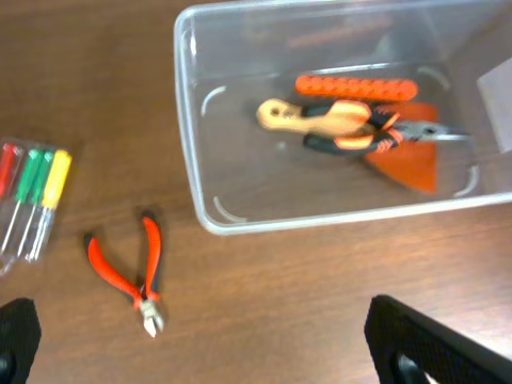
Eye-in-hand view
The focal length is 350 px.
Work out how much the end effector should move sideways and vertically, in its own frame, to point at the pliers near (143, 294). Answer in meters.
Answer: left 0.055 meters; down 0.148 meters
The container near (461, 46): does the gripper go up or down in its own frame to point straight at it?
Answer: up
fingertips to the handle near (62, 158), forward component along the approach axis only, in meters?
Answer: 0.242 meters
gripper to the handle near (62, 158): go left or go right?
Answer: left
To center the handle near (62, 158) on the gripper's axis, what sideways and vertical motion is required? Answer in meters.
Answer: left 0.136 meters; down 0.044 meters
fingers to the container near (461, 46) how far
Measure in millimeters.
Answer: 428 millimeters
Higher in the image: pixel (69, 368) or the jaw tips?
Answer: the jaw tips
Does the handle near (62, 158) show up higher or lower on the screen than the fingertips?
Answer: higher
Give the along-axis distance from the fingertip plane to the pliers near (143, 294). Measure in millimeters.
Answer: 170 millimeters
